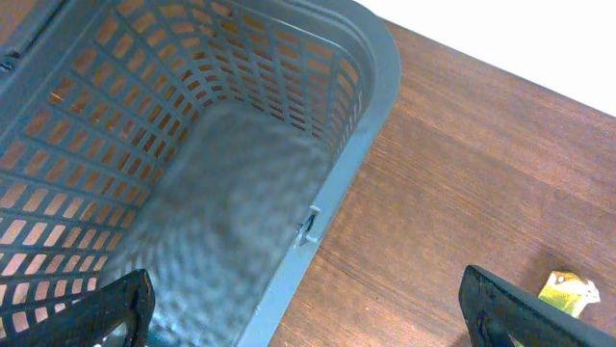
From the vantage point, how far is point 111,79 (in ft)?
1.036

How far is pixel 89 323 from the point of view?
0.227 feet

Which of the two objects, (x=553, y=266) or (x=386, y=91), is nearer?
(x=386, y=91)

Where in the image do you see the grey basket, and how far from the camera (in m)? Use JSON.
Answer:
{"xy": [374, 67], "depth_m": 0.219}

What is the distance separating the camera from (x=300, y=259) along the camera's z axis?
0.649 feet

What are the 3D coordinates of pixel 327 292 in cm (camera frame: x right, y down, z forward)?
(2.6, 17.1, 45.3)

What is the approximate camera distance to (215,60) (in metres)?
0.403

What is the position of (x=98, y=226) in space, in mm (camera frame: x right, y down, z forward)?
(-270, 66, 397)

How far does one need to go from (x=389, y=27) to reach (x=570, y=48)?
0.270 m

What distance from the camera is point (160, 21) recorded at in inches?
12.59

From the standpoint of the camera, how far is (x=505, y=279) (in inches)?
17.19

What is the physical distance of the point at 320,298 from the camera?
45.1 cm

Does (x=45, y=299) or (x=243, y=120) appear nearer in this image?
(x=45, y=299)

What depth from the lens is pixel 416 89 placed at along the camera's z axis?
52.3cm

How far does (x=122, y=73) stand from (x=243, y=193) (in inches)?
8.64

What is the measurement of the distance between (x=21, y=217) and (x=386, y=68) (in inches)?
13.98

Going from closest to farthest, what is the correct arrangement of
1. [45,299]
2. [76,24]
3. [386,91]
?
1. [386,91]
2. [76,24]
3. [45,299]

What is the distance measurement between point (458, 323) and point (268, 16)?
1.468 feet
